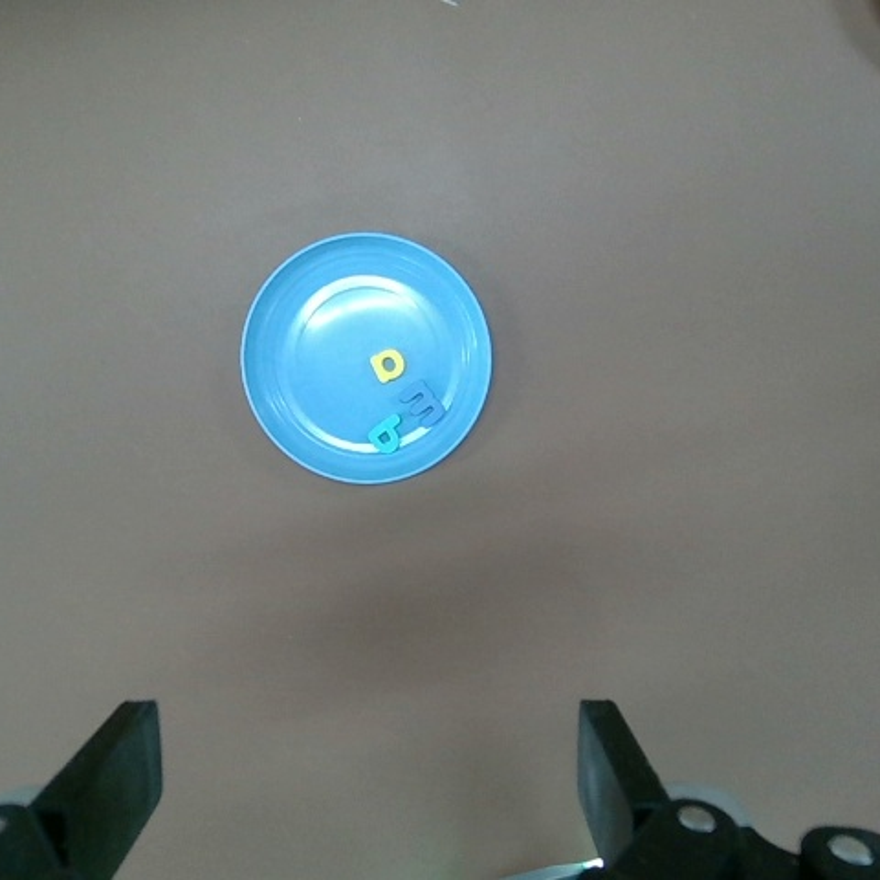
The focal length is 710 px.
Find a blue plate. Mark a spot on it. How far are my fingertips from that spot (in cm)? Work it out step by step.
Where the fingertips would meet: at (371, 716), depth ≈ 16.4 cm
Blue plate: at (367, 347), depth ≈ 57.6 cm
Ahead = object depth − fingertip depth = 57.6 − 16.4 = 41.2 cm
Right of the fingertips ≈ -2.9 cm
Down from the fingertips ≈ -14.4 cm
Distance = √(ahead² + right² + down²) = √(41.2² + (-2.9)² + (-14.4)²) = 43.7 cm
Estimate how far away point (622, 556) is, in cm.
61.4
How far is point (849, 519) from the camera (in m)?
0.615
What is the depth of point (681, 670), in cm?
63.2
